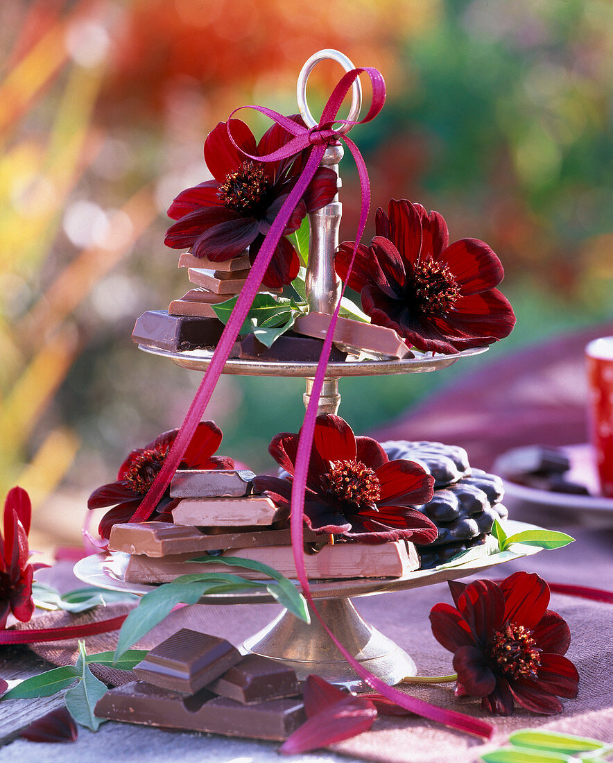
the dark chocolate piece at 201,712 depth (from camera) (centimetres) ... 55.0
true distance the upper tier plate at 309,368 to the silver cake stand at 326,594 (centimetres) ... 9.3
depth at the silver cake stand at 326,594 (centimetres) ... 56.3
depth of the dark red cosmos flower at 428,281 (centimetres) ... 59.6
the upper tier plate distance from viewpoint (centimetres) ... 56.3
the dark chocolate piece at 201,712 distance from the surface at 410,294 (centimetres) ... 19.8
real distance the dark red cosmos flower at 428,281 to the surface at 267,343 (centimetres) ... 8.7
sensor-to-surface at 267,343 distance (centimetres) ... 55.0
